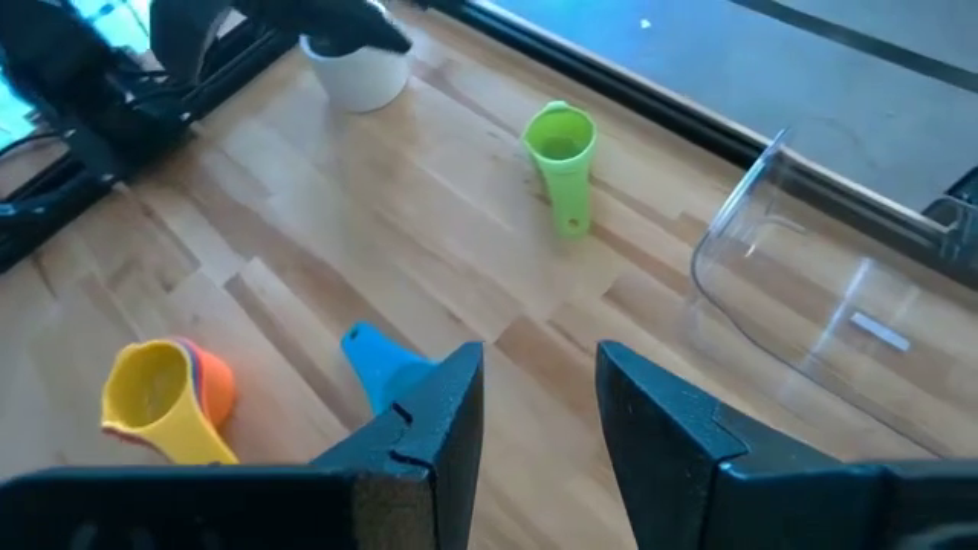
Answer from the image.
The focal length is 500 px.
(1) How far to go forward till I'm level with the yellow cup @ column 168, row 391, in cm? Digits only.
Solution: 24.8
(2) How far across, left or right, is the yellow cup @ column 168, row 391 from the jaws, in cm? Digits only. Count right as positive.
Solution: -28.2
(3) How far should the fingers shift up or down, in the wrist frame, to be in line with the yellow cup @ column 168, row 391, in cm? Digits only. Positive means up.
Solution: -17.5
